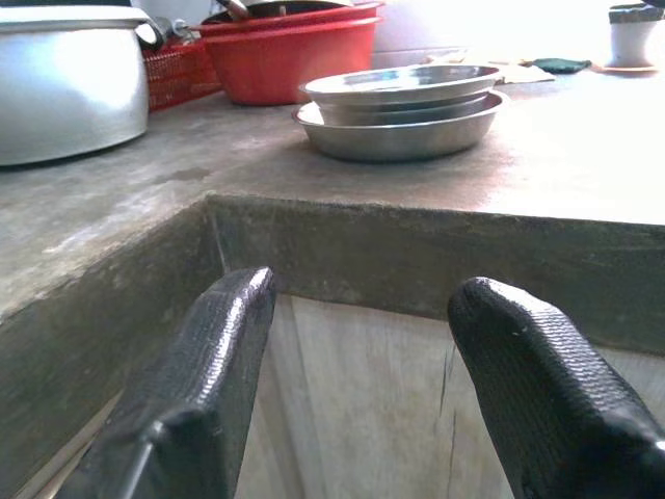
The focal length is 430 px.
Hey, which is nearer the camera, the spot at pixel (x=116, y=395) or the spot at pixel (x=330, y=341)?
spot at pixel (x=116, y=395)
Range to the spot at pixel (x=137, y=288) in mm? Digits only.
241
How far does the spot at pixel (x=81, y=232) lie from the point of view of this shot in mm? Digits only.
251
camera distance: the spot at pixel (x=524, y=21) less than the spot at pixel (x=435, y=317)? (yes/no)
no
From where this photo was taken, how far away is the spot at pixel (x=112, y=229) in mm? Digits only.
251
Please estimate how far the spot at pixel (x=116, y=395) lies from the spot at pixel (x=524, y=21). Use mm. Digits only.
734
